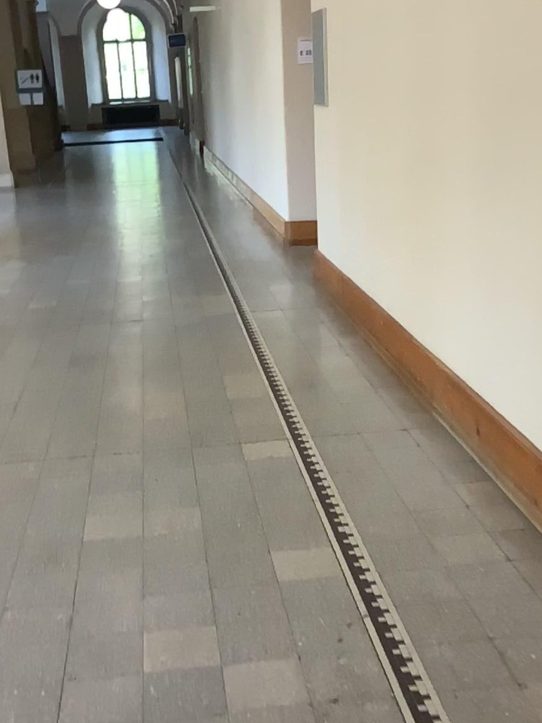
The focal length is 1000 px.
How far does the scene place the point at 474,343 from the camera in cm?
391

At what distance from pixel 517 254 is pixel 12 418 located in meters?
2.34

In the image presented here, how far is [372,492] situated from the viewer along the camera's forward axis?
11.6 ft

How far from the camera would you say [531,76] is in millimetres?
3121

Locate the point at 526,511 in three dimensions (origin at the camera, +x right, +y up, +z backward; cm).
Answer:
(84, -49, -329)

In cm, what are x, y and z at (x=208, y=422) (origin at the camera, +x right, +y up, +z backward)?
(-27, -26, -428)

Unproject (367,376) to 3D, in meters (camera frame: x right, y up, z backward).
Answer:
(0.47, -0.07, -4.87)

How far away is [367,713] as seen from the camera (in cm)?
231

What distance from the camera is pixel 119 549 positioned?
3.16 metres

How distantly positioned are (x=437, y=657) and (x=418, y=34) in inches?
110

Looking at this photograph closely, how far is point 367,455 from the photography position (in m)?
3.88

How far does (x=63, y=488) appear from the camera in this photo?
3644 millimetres

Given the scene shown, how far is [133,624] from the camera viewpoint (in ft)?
8.92

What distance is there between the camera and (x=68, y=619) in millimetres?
2746

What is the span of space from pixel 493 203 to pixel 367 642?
1694 millimetres
